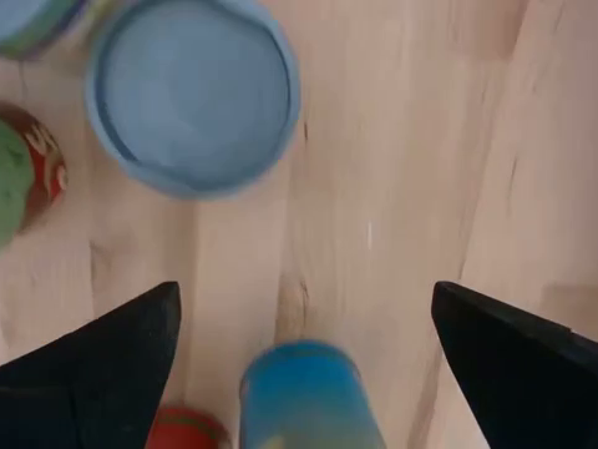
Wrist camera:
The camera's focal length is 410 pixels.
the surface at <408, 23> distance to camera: 7 in
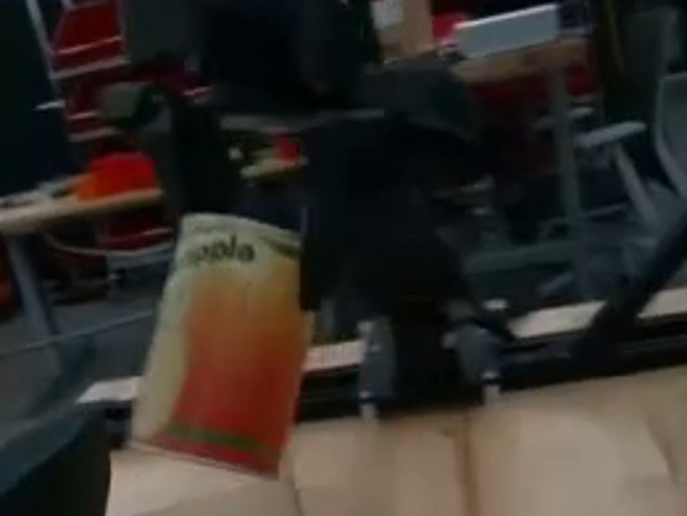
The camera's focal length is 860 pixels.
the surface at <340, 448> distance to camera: 28 in
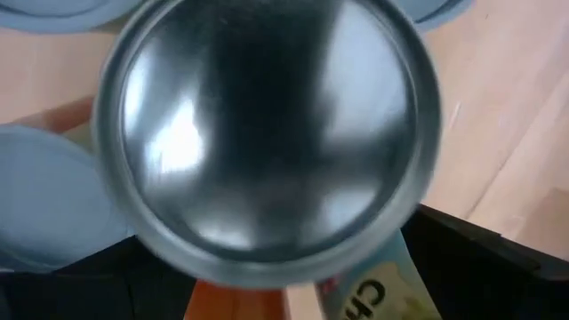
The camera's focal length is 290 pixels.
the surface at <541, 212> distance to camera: 8 in
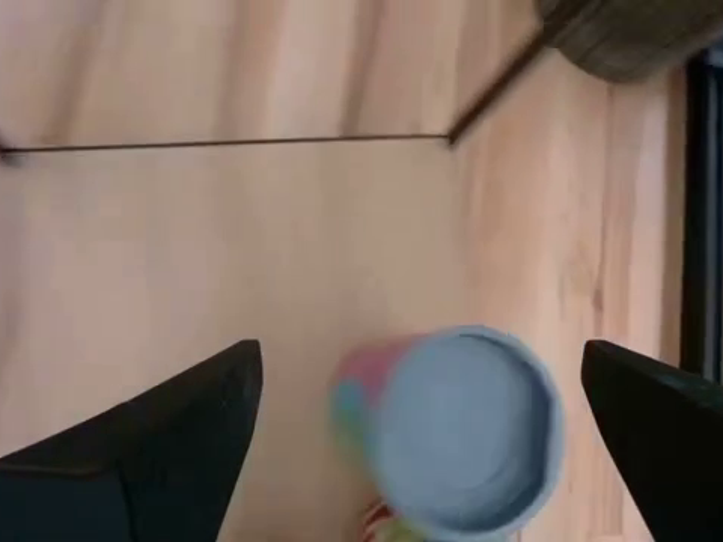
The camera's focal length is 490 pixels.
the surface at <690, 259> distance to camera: 13 in
